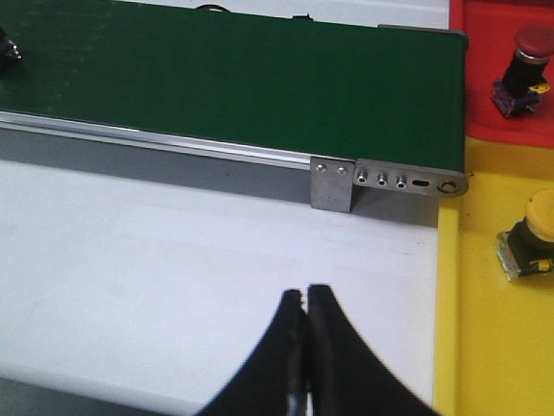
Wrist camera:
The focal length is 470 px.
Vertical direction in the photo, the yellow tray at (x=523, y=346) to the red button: up.
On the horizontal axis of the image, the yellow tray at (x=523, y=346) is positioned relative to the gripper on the right.
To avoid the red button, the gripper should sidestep left.
